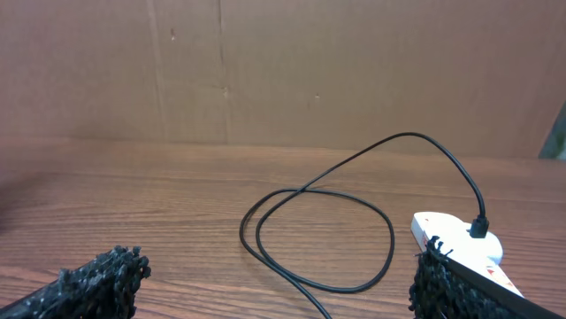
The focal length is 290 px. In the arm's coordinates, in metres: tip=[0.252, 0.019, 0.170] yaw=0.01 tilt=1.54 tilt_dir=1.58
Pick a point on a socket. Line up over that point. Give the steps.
Socket: at (460, 244)
Where the gripper would land: below the image
Error right in the image ≈ 0.183 m
Error up in the image ≈ 0.150 m
Image right, in the arm's axes = (cos(yaw), sin(yaw)) = (cos(0.01), sin(0.01)) = (1.000, 0.010)
Image up, in the arm's axes = (-sin(yaw), cos(yaw)) = (-0.010, 1.000)
Move = error right · image right + error up · image up = 0.183 · (1.000, 0.010) + 0.150 · (-0.010, 1.000) = (0.181, 0.152) m
Goal = tip + move = (0.252, 0.019) + (0.181, 0.152) = (0.433, 0.171) m
Distance to move = √(0.181² + 0.152²) = 0.236 m
Lined up already (within 0.02 m)? 0.236 ≥ 0.02, so no
